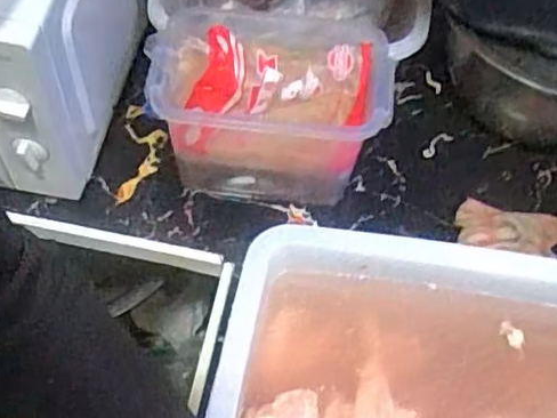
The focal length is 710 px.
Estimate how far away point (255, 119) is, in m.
0.717
